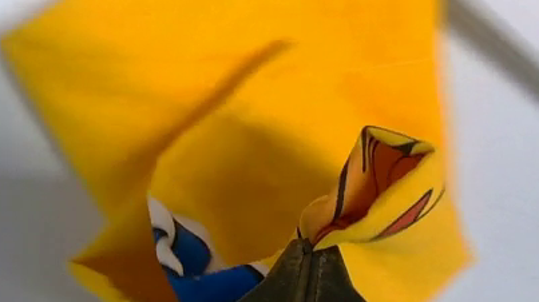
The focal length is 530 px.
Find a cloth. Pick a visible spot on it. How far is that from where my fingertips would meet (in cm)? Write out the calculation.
Where the fingertips would meet: at (314, 254), depth ≈ 14.9 cm
Cloth: at (205, 102), depth ≈ 22.1 cm
Ahead = object depth - fingertip depth = 22.1 - 14.9 = 7.2 cm
Right of the fingertips ≈ -4.9 cm
Down from the fingertips ≈ -5.6 cm
Distance = √(ahead² + right² + down²) = √(7.2² + (-4.9)² + (-5.6)²) = 10.4 cm
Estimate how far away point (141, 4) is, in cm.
19.8
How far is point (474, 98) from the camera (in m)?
0.311
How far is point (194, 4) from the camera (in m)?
0.208
